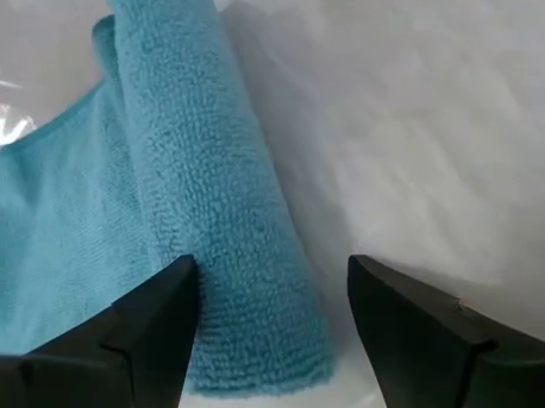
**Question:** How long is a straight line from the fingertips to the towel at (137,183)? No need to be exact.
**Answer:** 6 centimeters

